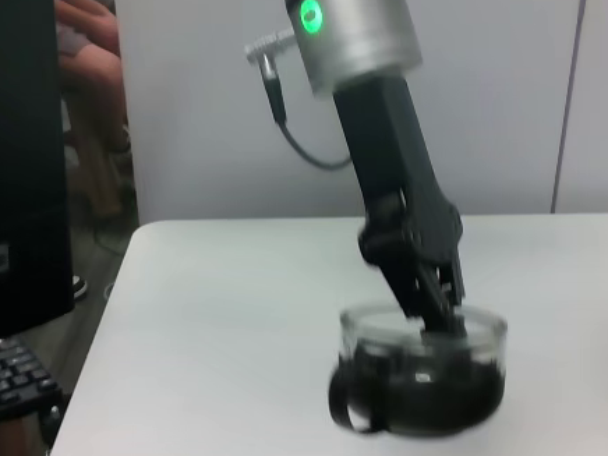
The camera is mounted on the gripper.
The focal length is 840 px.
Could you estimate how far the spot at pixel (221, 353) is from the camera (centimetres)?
Roughly 55.3 cm
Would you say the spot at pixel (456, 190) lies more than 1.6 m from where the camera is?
No
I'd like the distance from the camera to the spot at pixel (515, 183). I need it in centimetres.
Roughly 77.6 cm
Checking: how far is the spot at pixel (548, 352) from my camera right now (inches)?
Roughly 21.7 in
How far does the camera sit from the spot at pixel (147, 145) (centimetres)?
Roughly 77.1 cm
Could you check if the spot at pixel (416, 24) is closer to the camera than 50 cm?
No
